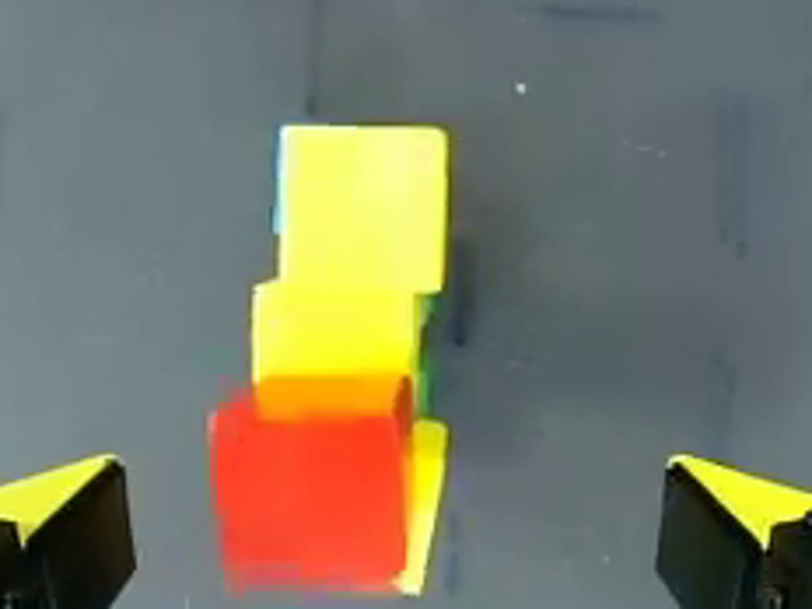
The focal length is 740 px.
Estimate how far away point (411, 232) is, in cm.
13.5
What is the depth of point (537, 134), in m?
0.220
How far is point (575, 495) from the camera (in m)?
0.219
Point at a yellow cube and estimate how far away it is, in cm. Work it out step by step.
Location: (355, 183)
Edges: (278, 210), (446, 210)
Size in pixels = 446 - 278 = 168 px
Real size: about 3.1 cm
Distance from the camera = focal length * real size / size in pixels = 740 * 3.1 / 168 = 13.7 cm
